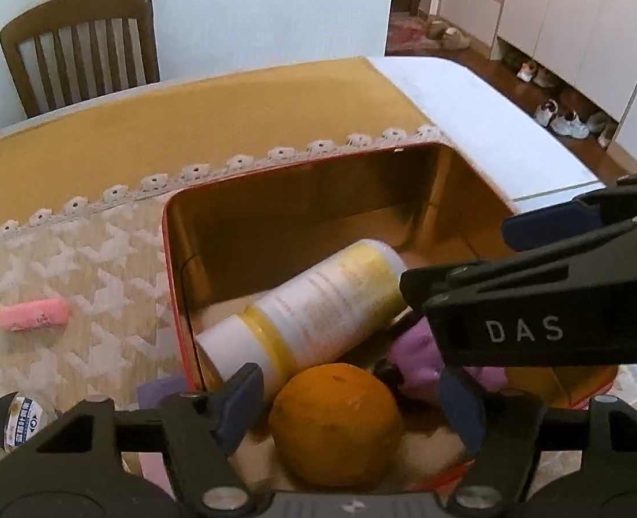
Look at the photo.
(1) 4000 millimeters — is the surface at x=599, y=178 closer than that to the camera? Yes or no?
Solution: Yes
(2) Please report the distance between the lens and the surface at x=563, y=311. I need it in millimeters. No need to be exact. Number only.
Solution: 84
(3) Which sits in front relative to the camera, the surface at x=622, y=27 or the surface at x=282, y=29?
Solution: surface at x=282, y=29
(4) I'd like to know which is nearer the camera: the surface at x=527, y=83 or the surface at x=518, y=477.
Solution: surface at x=518, y=477
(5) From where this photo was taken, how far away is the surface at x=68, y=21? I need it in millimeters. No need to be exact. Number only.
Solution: 781
